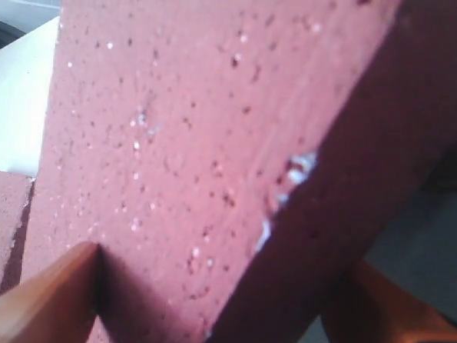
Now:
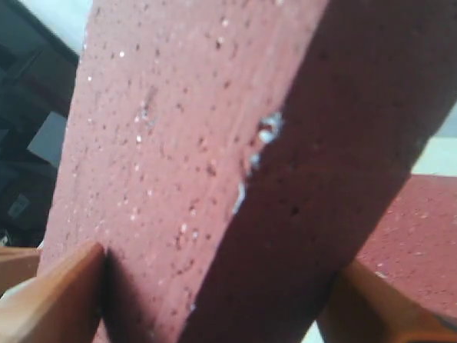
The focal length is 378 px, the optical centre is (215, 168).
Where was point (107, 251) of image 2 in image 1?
moved
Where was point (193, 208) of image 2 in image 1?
moved
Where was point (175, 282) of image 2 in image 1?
moved
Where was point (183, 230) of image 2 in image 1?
moved
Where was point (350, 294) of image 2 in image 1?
on the gripper
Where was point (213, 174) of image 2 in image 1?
moved
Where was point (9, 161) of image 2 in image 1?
out of view
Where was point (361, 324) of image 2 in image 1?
on the gripper
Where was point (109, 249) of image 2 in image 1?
moved
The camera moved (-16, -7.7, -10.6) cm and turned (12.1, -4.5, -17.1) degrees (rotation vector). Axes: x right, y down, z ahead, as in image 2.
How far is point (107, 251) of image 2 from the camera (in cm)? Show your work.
Match in image 1: it moved, so can't triangulate
Estimated depth ≈ 11.2 cm
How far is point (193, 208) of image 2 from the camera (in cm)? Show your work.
Match in image 1: it moved, so can't triangulate
Estimated depth ≈ 8.1 cm
